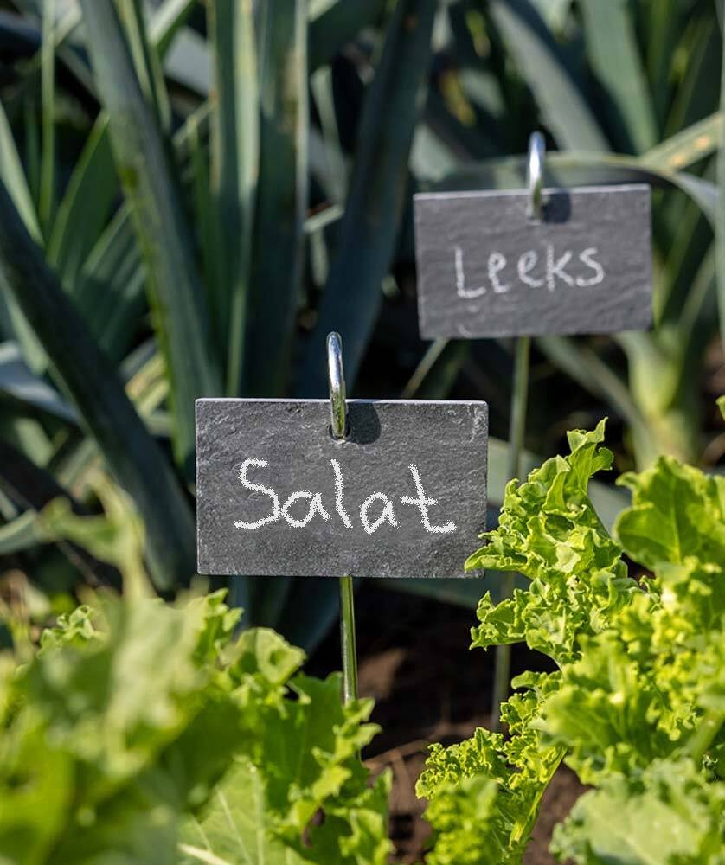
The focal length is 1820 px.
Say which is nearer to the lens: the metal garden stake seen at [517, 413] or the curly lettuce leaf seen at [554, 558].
the curly lettuce leaf
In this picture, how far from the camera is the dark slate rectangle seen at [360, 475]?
62.8 cm
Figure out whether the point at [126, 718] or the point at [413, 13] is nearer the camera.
the point at [126, 718]
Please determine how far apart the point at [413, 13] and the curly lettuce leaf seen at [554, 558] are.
43.5 cm
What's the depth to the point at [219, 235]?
94.4 cm
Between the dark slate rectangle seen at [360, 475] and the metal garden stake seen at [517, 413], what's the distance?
20.7 cm
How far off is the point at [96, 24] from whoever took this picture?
84.4 cm
